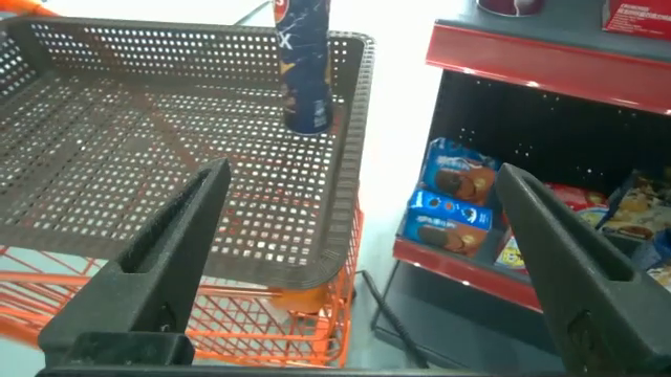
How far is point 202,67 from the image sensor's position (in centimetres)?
49.2

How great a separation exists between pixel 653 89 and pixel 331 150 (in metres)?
0.303

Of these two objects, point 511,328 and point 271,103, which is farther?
point 511,328

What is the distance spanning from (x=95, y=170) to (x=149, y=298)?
1.299ft

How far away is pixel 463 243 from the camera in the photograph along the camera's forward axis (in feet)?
1.966

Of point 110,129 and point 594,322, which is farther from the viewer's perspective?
point 110,129

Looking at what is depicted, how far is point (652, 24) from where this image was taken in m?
0.305

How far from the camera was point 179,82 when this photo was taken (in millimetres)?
505

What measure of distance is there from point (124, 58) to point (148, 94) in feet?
0.251

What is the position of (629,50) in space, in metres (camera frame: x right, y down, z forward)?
(0.258, -0.126, 0.300)

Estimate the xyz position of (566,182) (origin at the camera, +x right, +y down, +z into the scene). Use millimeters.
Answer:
(447, -20, 661)

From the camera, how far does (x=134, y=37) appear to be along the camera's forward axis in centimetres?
47.8

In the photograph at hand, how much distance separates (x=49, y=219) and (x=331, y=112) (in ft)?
1.054

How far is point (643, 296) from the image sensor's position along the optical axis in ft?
0.246

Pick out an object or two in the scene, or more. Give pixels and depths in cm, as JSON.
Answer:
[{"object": "basket", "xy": [125, 136], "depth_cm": 42.5}]

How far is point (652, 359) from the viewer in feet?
0.214

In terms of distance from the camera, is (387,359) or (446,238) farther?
(387,359)

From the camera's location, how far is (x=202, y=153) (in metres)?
0.403
